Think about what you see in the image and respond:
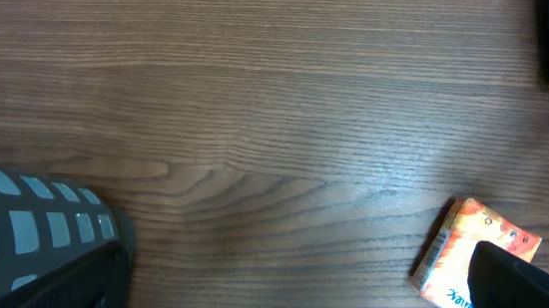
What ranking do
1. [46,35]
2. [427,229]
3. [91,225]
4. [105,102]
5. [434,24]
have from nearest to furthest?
[91,225] → [427,229] → [434,24] → [105,102] → [46,35]

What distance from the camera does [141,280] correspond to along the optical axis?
270mm

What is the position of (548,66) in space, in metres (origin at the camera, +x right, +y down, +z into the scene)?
(0.223, -0.071, 0.246)

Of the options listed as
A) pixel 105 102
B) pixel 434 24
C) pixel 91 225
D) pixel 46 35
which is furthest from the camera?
pixel 46 35

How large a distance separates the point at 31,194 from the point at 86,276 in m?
0.122

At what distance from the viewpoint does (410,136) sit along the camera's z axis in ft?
0.837

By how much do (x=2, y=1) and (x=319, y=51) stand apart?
321mm

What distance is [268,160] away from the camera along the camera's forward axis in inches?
10.60

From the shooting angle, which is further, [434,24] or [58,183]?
[434,24]

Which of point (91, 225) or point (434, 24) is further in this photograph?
point (434, 24)

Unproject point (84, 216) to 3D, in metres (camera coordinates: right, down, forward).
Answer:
(-0.115, 0.038, 0.204)

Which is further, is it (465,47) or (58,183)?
(465,47)

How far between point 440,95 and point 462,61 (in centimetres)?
3.5

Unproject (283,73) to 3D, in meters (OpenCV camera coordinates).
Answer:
(0.009, -0.070, 0.279)

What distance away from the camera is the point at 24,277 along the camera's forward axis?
0.508 ft

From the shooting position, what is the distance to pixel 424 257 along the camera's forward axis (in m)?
0.231

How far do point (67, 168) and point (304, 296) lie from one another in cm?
23.1

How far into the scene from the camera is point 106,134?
0.295 meters

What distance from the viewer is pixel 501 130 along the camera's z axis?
245 mm

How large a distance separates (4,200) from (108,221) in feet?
0.269

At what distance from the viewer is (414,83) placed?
261 mm

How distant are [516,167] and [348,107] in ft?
0.453

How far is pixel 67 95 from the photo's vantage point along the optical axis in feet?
1.006
